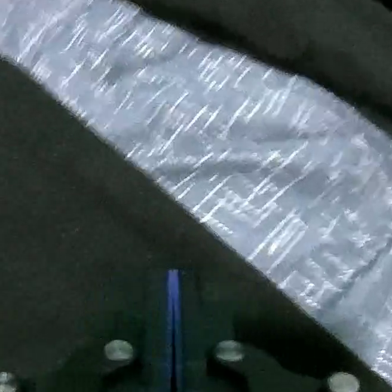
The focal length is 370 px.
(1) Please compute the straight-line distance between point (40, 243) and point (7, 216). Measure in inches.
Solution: approx 0.7 in
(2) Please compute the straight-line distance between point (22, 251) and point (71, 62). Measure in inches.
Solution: approx 3.5 in
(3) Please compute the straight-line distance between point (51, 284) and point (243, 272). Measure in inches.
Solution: approx 2.7 in
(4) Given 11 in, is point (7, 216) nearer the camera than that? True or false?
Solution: True.
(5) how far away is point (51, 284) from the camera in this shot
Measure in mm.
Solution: Somewhere near 119 mm.
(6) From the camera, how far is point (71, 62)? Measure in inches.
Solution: Approximately 6.1 in.
